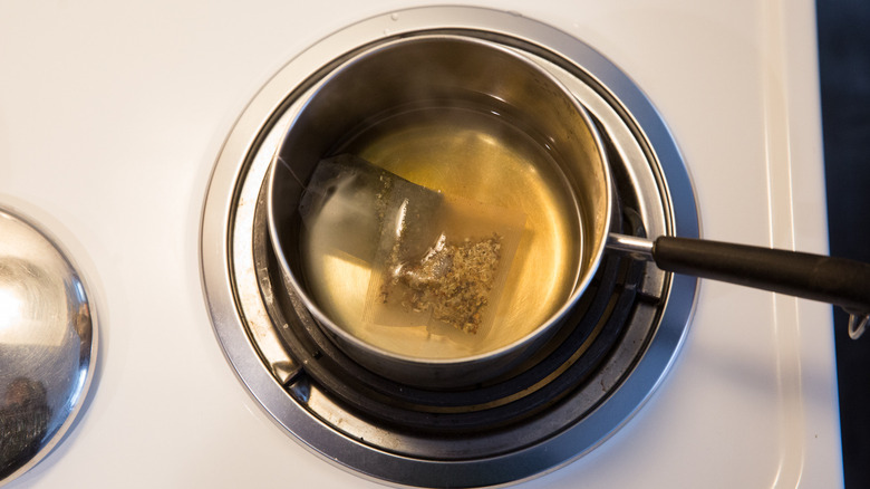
> Quick check: width of the stainless steel saucepan @ [576, 173]? Answer in a sentence.
The true width of the stainless steel saucepan @ [576, 173] is 155 mm.
> Quick check: the burner ring @ [418, 449] wider than 600 mm? Reply YES or NO.
NO
> Give me the direct distance from the stainless steel saucepan @ [576, 173] to the burner ring @ [418, 449]. Answer in a sentence.
The burner ring @ [418, 449] lies at a distance from the stainless steel saucepan @ [576, 173] of about 154 mm.
